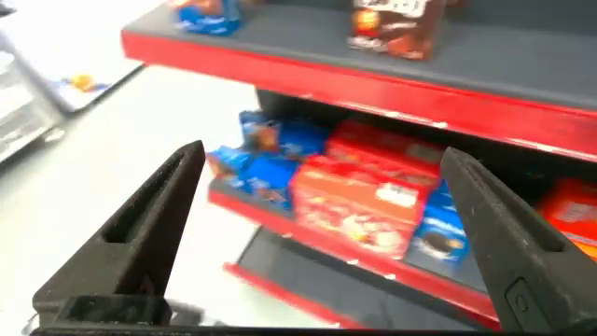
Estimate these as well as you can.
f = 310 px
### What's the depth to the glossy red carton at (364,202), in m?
0.545 metres

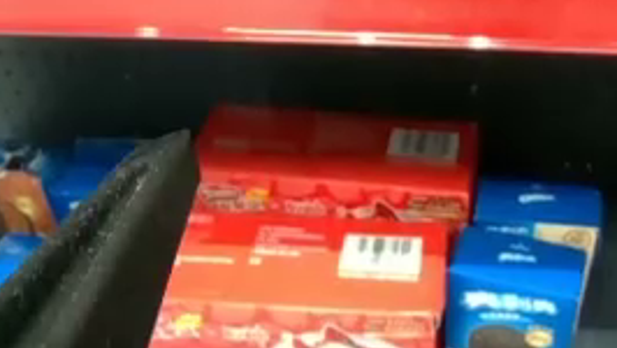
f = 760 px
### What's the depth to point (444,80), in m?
0.711 metres

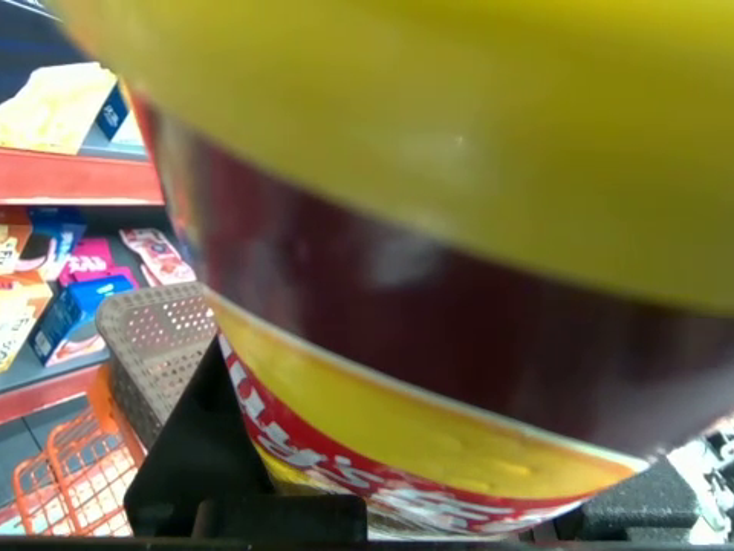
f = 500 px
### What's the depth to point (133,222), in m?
1.045 metres

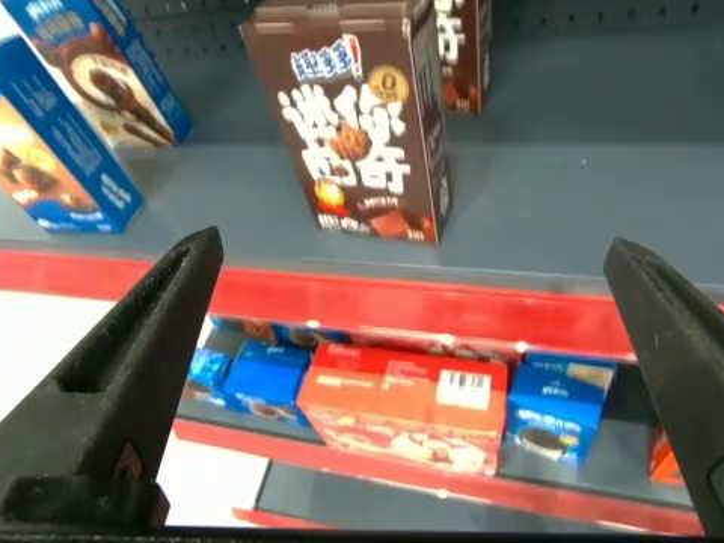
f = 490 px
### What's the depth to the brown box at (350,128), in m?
0.276 metres

